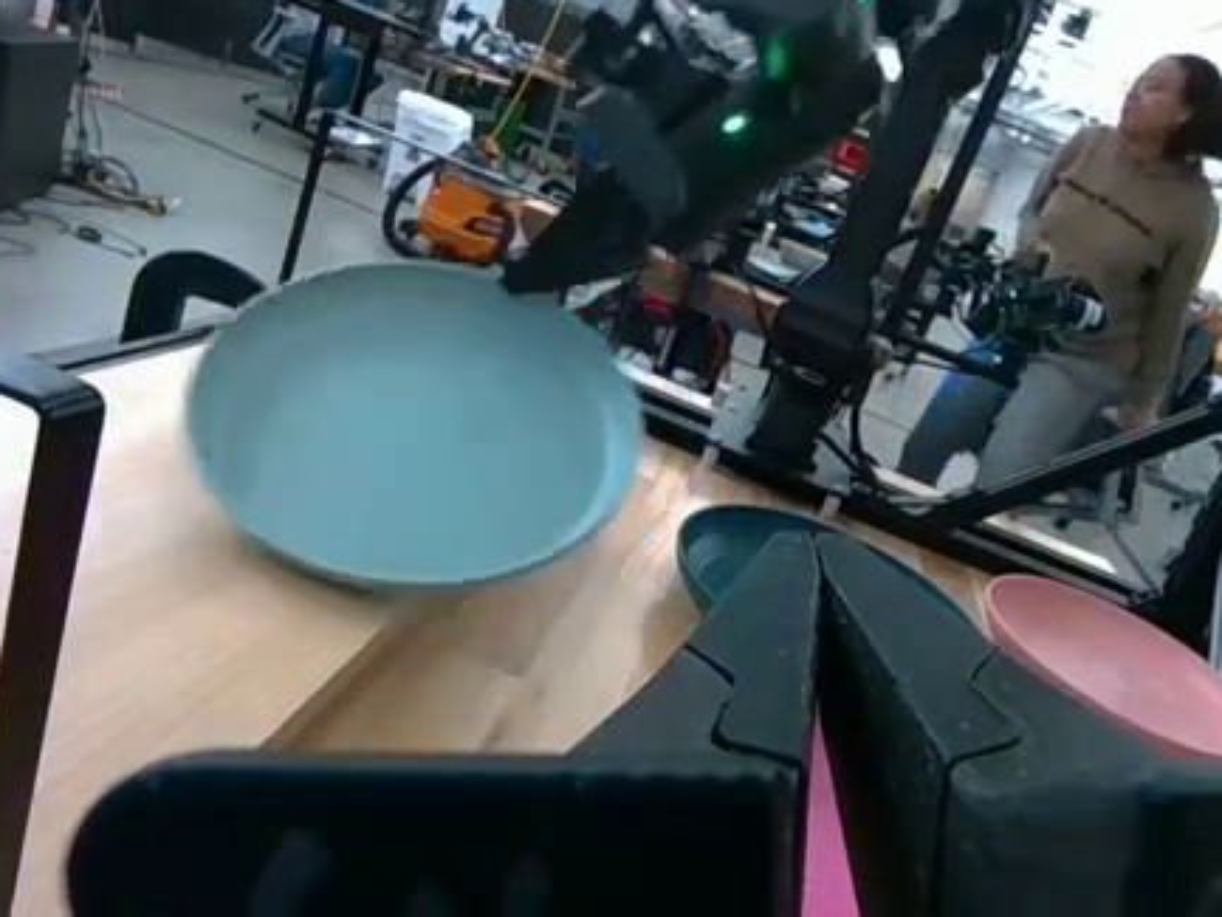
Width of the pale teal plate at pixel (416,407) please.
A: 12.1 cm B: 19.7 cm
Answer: B
